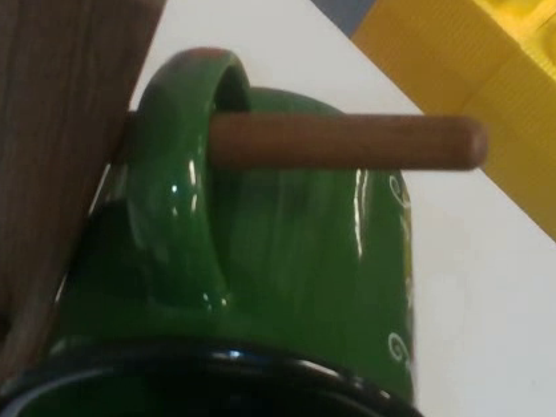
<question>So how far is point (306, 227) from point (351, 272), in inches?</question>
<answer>approximately 0.5 inches</answer>
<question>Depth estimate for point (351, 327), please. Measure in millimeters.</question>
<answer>approximately 145 millimeters</answer>
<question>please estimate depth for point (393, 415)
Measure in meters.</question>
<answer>approximately 0.138 meters</answer>
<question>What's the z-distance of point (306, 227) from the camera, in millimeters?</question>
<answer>approximately 153 millimeters</answer>
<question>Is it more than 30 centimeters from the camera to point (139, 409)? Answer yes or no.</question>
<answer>no</answer>
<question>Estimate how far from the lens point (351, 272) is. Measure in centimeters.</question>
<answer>approximately 15.3 centimeters</answer>
